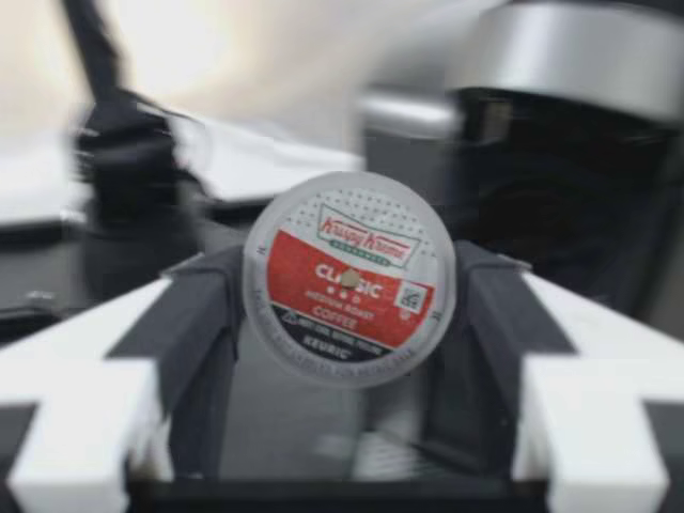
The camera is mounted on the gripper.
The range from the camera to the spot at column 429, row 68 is thirty-seven centimetres.
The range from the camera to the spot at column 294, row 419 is fifty-six centimetres.
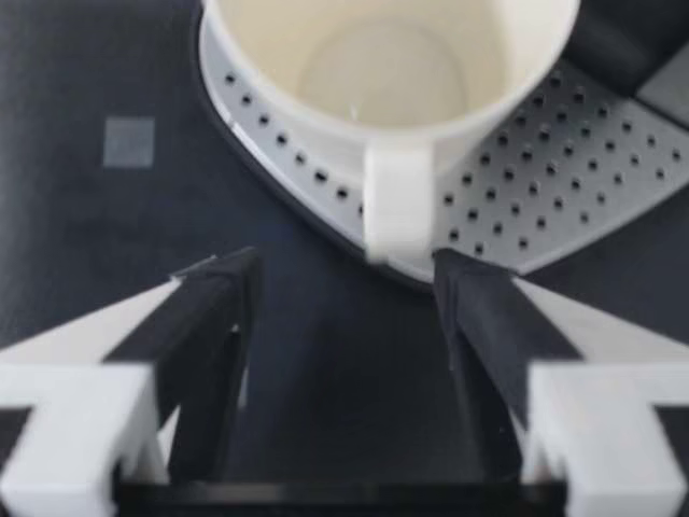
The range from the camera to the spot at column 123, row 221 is twenty-six centimetres.
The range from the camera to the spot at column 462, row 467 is twenty-five centimetres.
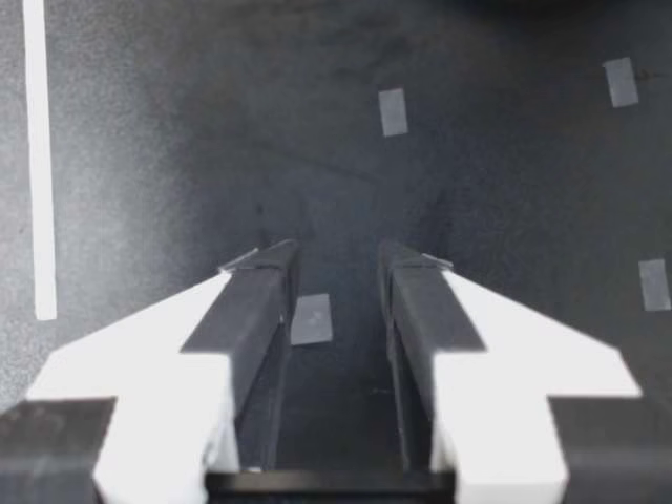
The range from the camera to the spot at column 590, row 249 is twenty-six centimetres.
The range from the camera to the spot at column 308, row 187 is twenty-seven centimetres.
